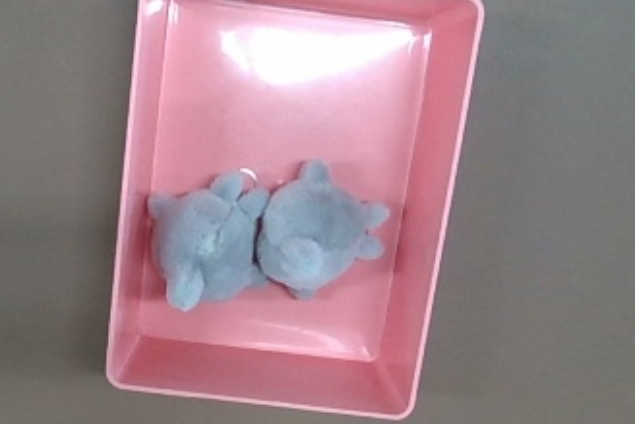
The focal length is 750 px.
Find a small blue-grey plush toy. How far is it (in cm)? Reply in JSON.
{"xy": [314, 231], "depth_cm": 58.8}
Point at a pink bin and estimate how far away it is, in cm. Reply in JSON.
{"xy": [272, 70], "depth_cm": 62.5}
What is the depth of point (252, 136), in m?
0.638
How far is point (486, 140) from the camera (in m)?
0.633
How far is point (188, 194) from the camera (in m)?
0.609
